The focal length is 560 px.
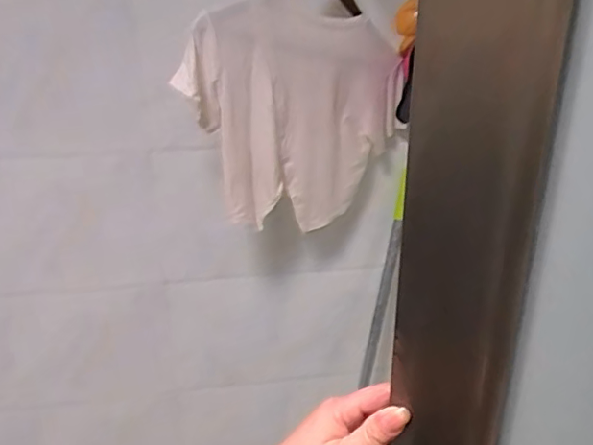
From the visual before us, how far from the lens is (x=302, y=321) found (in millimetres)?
1153

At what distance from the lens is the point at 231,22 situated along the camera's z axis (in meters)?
0.773

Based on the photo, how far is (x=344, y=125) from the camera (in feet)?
2.987

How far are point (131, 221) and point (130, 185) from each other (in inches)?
2.57

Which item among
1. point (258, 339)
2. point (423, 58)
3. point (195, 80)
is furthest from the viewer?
point (258, 339)

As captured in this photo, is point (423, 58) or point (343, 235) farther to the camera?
point (343, 235)

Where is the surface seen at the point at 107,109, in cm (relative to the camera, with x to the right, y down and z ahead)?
(-32.7, -19.6, 98.4)

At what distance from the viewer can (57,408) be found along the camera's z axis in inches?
45.10

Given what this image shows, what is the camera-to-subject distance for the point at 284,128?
85.5cm

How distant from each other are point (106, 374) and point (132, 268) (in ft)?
0.822

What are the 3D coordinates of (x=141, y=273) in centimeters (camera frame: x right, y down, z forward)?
(-29.3, 9.7, 106.8)

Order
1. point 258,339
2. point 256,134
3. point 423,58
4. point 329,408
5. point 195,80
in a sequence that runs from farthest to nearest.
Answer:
1. point 258,339
2. point 256,134
3. point 195,80
4. point 329,408
5. point 423,58

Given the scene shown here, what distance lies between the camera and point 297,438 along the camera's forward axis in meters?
0.376

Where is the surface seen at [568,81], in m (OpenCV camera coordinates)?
(0.121, -0.062, 0.241)

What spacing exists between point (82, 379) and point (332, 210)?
619mm

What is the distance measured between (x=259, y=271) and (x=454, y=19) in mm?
873

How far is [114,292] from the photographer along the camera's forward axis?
1077mm

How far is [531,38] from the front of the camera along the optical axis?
249 mm

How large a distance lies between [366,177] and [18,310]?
2.292 ft

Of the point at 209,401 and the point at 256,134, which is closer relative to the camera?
the point at 256,134

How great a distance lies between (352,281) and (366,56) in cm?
45.6

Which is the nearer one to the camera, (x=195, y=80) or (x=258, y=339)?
(x=195, y=80)

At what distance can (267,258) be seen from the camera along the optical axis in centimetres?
109.2
